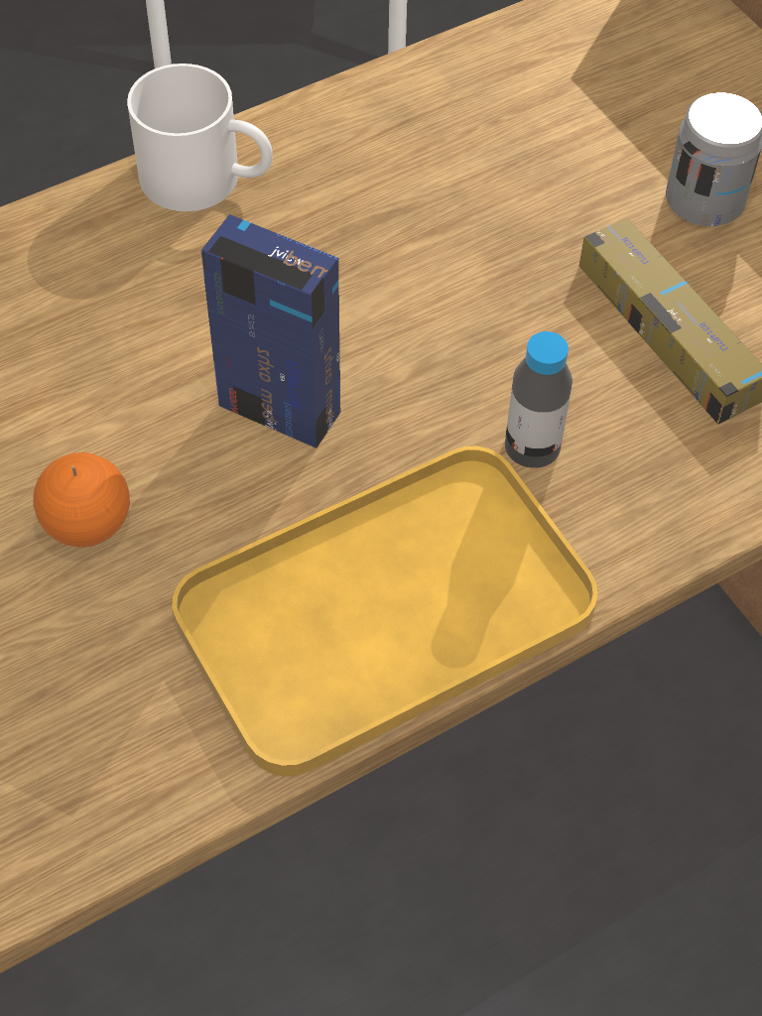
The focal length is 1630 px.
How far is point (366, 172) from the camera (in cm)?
144.4
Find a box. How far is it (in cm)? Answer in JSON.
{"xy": [673, 319], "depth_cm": 130.5}
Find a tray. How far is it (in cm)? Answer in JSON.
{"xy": [381, 608], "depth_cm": 119.3}
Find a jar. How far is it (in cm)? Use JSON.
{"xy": [714, 159], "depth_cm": 134.5}
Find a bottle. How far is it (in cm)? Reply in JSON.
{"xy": [539, 402], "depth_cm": 119.9}
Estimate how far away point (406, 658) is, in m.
1.170
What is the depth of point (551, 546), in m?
1.225
